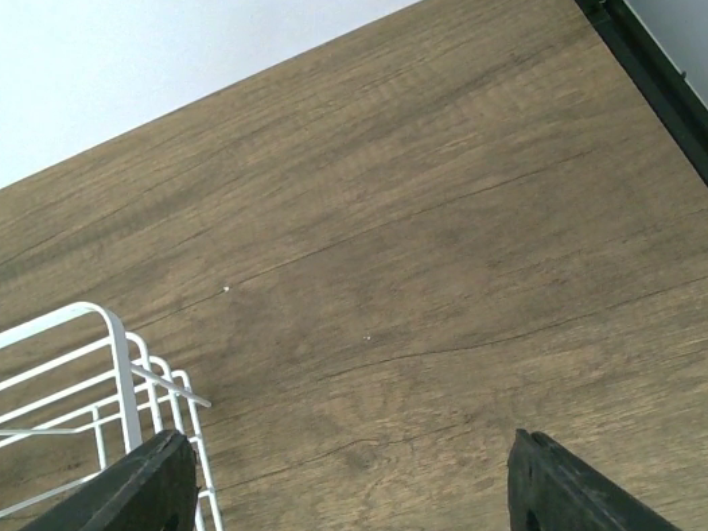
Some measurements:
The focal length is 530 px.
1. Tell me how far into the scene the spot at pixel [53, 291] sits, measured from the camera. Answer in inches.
Approx. 15.2 in.
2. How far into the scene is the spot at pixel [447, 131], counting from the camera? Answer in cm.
Approx. 36.1 cm.
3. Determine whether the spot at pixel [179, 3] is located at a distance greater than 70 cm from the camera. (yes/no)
No.
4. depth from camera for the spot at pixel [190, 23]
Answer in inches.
Approx. 14.3 in.
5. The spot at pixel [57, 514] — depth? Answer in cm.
Approx. 6.4 cm.
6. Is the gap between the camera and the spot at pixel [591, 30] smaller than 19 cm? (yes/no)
No.
